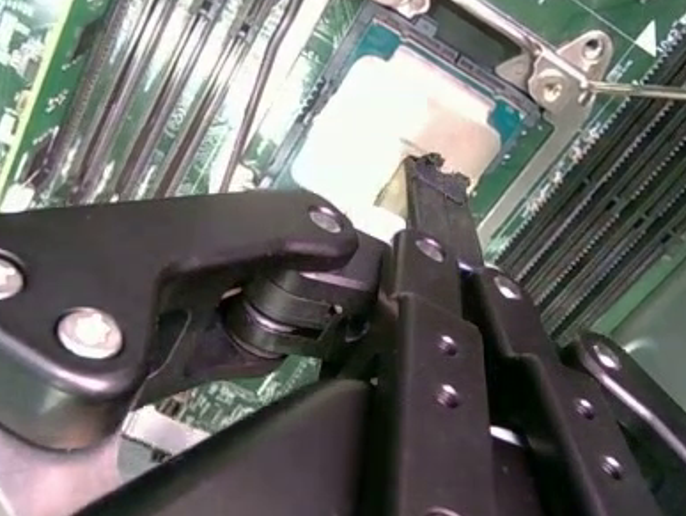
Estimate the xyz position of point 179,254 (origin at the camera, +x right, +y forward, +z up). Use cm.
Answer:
(-2.0, 8.9, 0.0)

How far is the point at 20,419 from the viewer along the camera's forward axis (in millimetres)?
67

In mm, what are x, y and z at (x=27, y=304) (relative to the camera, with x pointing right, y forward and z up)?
(-31, 70, -5)

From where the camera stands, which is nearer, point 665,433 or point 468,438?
point 468,438

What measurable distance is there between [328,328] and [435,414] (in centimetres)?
3.8

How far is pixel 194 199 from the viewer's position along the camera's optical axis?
0.331ft

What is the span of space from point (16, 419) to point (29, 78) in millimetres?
135

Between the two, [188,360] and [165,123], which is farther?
[165,123]

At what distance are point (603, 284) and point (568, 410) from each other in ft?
0.393

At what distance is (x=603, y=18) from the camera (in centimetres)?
16.3

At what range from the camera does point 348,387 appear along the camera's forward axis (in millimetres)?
87

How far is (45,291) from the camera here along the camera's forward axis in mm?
73

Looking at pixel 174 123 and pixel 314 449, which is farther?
pixel 174 123

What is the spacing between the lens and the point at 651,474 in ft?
0.345

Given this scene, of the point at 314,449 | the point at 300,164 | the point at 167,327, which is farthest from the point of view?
the point at 300,164

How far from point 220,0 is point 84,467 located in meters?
0.123

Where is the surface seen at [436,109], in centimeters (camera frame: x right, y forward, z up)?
(2.3, 17.0, 3.6)

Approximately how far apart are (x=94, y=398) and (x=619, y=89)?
13.5 centimetres

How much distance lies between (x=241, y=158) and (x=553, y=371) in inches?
4.36

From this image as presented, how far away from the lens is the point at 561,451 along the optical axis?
0.085 meters

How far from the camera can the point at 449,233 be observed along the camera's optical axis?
0.138 m

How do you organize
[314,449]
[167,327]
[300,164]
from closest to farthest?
1. [314,449]
2. [167,327]
3. [300,164]

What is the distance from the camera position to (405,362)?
85mm
